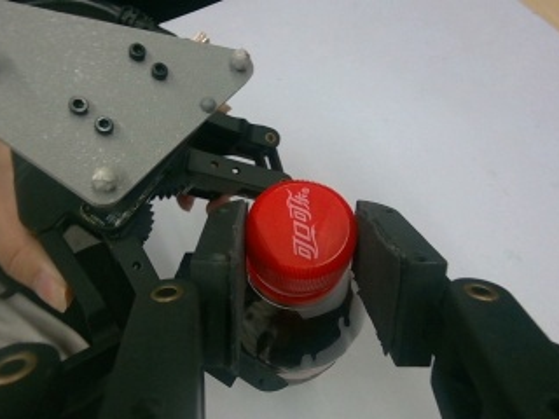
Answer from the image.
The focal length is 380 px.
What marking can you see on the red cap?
The red cap has white Chinese characters printed on its top.
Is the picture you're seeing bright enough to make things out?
Yes, the scene is lit well enough to make things out, though the image is a little soft.
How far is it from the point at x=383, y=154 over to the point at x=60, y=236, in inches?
11.2 inches
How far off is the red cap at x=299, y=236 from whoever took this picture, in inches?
3.5 inches
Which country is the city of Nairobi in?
Nairobi is in Kenya.
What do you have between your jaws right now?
I have a bottle between my jaws.
